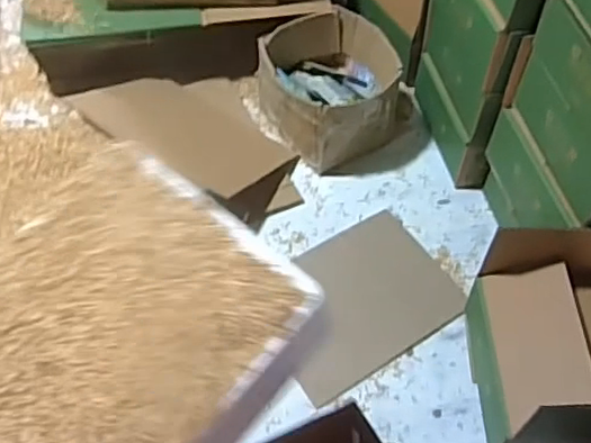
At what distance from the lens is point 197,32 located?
0.992 meters

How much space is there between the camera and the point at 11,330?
1.338 feet

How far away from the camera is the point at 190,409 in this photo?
365 millimetres

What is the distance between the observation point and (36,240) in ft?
1.425

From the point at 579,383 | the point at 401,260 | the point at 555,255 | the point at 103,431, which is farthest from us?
the point at 401,260

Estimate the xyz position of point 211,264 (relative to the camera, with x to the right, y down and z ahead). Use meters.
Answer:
(-0.049, 0.026, 0.401)

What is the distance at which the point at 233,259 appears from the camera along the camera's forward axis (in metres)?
0.404

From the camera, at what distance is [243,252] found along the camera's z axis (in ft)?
1.338

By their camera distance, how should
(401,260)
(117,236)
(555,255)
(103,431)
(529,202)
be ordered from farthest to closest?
(401,260) → (529,202) → (555,255) → (117,236) → (103,431)

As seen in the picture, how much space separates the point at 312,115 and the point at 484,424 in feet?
1.425

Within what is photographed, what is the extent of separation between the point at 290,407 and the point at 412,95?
0.545 meters

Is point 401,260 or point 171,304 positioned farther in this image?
point 401,260

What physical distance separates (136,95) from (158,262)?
0.665 metres

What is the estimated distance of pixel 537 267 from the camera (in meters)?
0.702

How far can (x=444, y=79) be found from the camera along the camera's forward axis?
3.027 feet

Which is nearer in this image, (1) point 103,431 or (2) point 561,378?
(1) point 103,431

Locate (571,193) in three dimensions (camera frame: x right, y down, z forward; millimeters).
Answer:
(291, -29, 691)

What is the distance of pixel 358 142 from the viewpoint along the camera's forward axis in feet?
3.072

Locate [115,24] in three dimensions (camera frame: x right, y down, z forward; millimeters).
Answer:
(-247, -272, 965)

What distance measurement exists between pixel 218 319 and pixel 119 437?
0.081m

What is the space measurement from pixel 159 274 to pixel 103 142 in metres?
0.551

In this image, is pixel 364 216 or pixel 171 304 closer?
pixel 171 304

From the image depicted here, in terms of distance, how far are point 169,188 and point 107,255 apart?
57mm
